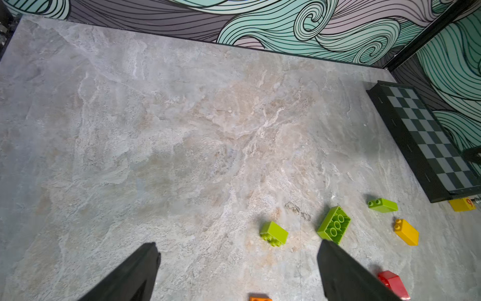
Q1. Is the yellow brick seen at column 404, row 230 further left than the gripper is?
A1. No

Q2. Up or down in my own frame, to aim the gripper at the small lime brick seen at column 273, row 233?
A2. Down

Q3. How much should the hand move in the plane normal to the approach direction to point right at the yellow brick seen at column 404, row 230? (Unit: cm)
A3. Right 35 cm, then down 21 cm

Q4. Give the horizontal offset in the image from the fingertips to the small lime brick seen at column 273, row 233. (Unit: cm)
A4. Right 6 cm

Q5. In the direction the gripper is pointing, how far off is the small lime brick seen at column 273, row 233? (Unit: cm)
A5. 12 cm

